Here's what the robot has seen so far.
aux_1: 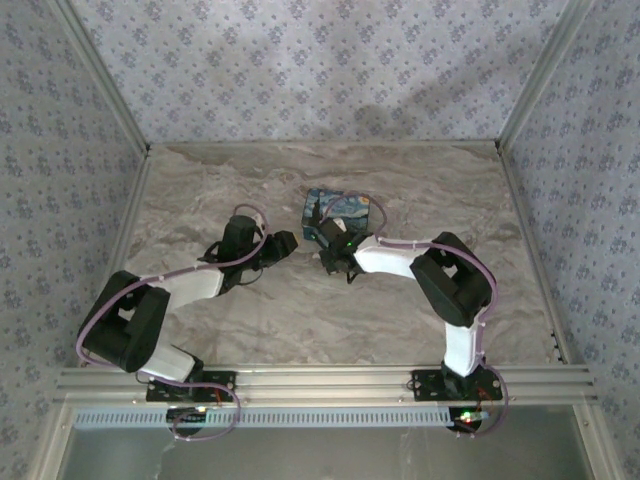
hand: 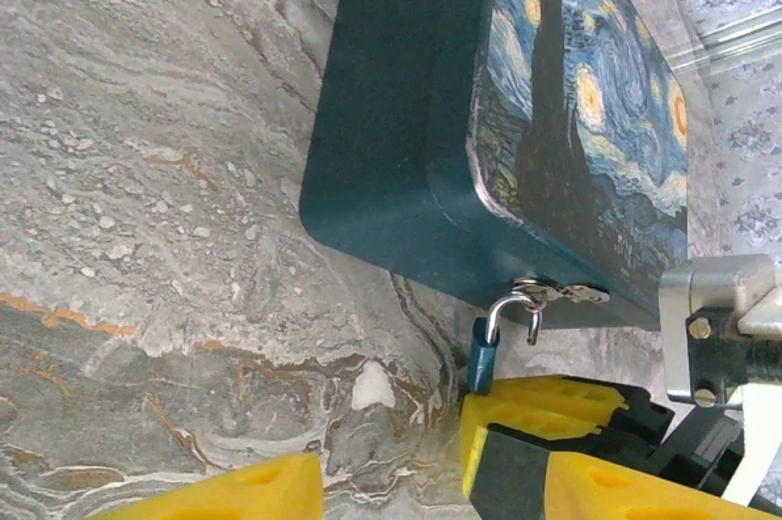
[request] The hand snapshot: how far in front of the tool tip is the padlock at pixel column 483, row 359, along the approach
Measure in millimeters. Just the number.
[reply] 100
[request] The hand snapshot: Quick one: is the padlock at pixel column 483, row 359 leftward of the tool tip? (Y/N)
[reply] N
